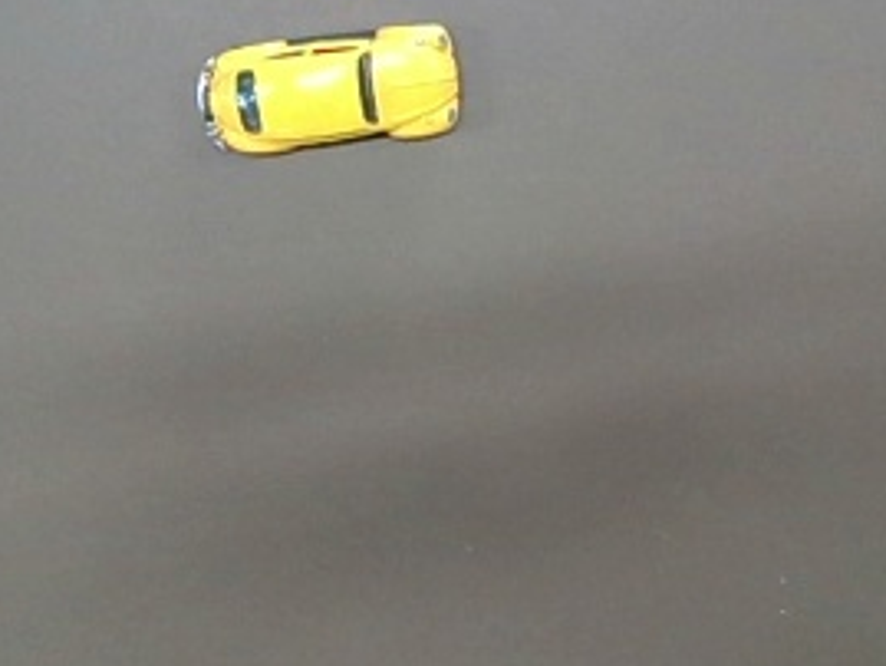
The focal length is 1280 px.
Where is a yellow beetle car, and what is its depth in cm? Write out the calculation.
Position in the image: (275, 97)
Opposite edges: (198, 105), (460, 76)
Span in the image = sqrt((460 - 198)^2 + (105 - 76)^2) = 264 px
Real span ≈ 11.2 cm
Depth = focal length * real span / span in the image = 1280 * 11.2 / 264 = 54.3 cm
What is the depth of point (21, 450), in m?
0.58
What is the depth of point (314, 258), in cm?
57.1
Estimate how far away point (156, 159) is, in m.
0.56
